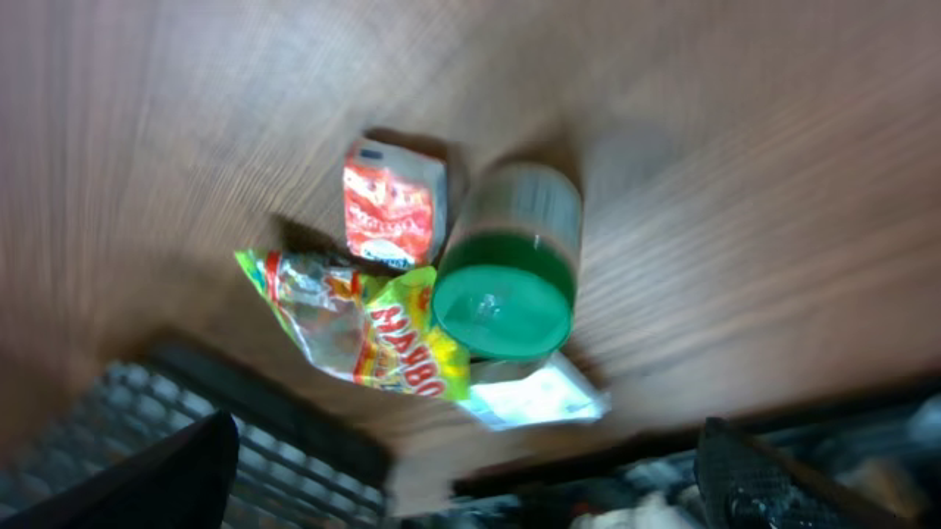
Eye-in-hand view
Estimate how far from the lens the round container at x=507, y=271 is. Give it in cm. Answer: It's 19.6 centimetres away.
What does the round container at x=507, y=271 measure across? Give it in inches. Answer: 2.4 inches, roughly.
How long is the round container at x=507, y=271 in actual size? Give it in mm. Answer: I make the round container at x=507, y=271 about 99 millimetres.
